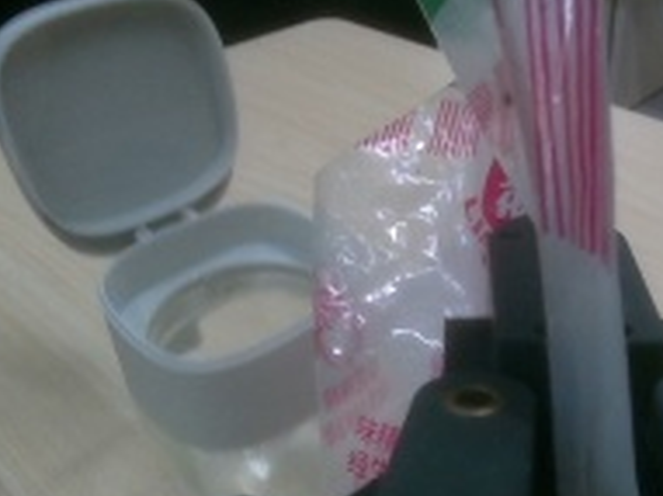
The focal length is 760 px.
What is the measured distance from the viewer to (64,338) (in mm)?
395

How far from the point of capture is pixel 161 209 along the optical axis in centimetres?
27.8

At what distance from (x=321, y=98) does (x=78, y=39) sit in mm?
362

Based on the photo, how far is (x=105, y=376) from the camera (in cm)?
37.0

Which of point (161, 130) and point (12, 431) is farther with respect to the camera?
point (12, 431)

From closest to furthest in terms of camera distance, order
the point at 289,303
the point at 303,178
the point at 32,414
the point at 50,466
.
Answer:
the point at 50,466
the point at 32,414
the point at 289,303
the point at 303,178

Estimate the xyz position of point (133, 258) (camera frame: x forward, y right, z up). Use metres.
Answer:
(0.262, -0.063, -0.003)

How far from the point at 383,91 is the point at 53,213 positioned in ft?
1.242

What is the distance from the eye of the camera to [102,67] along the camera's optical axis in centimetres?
25.0

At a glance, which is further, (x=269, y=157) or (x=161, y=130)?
(x=269, y=157)

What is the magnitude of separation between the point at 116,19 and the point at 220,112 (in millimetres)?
51

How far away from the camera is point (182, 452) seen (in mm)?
327

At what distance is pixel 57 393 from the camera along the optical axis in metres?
0.364

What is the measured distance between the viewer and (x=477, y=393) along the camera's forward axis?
0.242 ft

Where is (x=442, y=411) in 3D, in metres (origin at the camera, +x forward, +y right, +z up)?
(0.071, 0.011, -0.015)

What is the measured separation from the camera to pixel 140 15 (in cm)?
25.1

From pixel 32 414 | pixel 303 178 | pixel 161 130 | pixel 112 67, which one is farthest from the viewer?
pixel 303 178

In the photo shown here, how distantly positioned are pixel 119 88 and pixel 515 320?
204 mm

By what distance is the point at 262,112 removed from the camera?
22.95 inches

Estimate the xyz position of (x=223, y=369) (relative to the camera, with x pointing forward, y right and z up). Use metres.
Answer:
(0.219, -0.028, -0.034)

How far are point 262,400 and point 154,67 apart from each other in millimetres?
116

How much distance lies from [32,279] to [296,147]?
0.609ft

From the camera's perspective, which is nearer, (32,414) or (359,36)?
(32,414)
